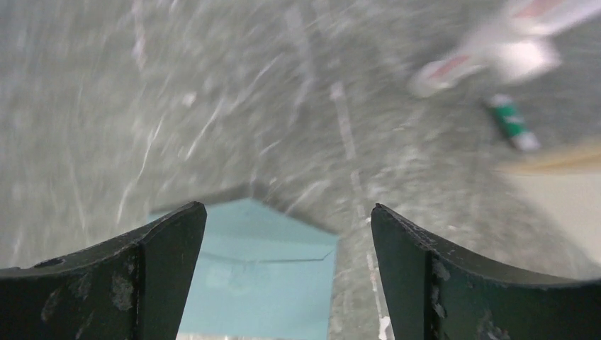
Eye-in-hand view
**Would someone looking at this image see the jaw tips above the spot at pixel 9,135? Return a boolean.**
False.

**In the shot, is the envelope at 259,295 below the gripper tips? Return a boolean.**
True.

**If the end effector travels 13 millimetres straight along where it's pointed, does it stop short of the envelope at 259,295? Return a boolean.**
True

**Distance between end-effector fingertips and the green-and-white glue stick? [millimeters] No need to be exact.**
Approximately 389 millimetres.

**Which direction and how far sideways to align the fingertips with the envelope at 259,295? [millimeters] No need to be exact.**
Left: 41 millimetres.

